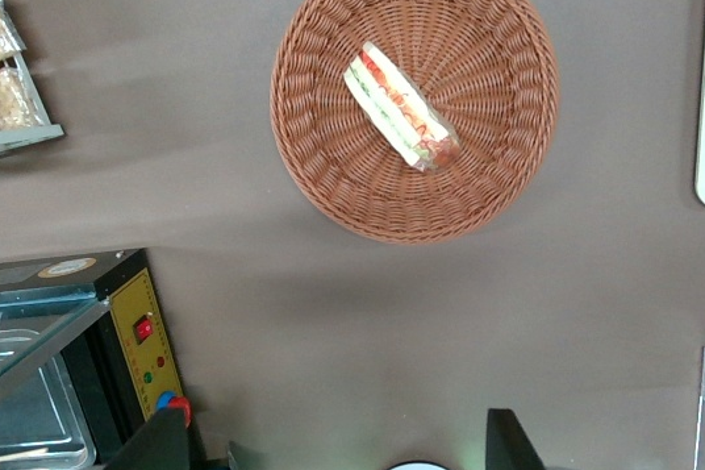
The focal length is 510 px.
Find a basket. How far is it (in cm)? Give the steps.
Position in the image: (449, 19)
Edges: (271, 94), (557, 94)
Size in the image = 557 - 271 = 286 px
True size ≈ 28.9 cm
Depth = focal length * true size / size in the image = 510 * 28.9 / 286 = 51.5 cm
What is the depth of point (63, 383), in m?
0.555
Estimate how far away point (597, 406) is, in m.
0.696
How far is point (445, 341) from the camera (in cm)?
67.1
